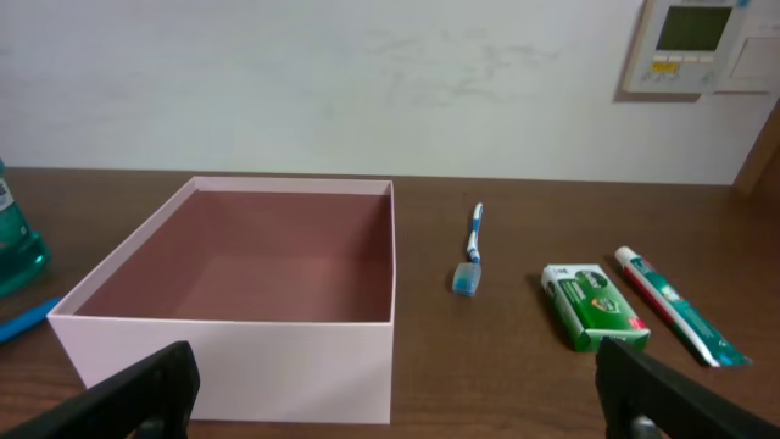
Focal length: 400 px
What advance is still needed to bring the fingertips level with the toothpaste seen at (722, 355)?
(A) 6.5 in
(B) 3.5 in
A
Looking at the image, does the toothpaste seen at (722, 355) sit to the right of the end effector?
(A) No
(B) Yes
B
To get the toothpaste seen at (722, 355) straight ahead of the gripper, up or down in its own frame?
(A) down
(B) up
A
